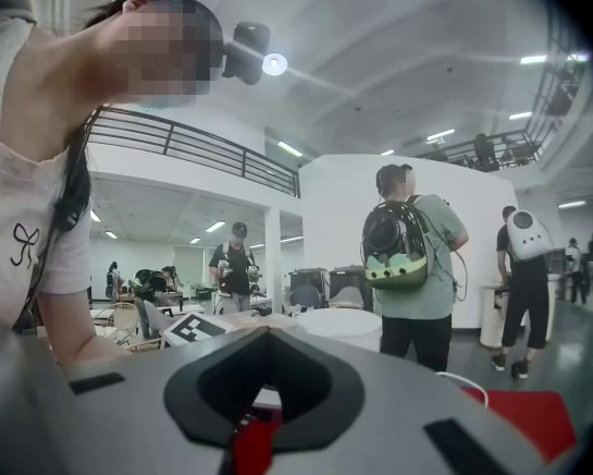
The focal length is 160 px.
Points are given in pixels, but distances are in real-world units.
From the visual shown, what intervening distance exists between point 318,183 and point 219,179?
6.302 feet

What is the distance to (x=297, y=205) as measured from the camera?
361.7cm

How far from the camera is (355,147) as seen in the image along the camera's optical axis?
4.89m

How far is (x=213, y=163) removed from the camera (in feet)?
8.50

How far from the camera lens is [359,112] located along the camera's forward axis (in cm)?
374.3

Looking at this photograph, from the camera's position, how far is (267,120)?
3726 mm

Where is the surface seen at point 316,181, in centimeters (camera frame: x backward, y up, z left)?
(-337.9, 117.0, -41.7)

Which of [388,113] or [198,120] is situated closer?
[198,120]

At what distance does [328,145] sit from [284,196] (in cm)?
272.7

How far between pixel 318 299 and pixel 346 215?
156.4 cm

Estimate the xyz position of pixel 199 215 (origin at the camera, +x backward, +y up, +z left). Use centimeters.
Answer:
(-341.7, 54.8, 222.5)

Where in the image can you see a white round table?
[337,327]

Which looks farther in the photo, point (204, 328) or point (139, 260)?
point (139, 260)

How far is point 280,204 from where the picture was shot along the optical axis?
3273 mm

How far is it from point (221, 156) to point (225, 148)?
201 mm

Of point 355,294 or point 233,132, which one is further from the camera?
point 233,132

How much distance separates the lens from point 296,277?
8.403ft

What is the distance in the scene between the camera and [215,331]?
0.486 ft
